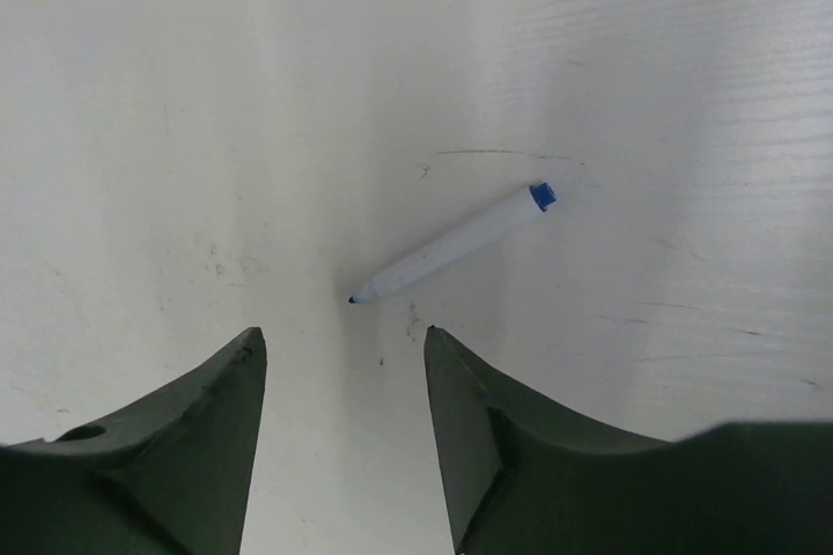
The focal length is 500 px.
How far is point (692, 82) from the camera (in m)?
0.14
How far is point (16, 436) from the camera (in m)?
0.38
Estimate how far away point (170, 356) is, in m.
0.28
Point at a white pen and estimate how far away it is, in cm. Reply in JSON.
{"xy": [486, 228], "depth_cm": 17.3}
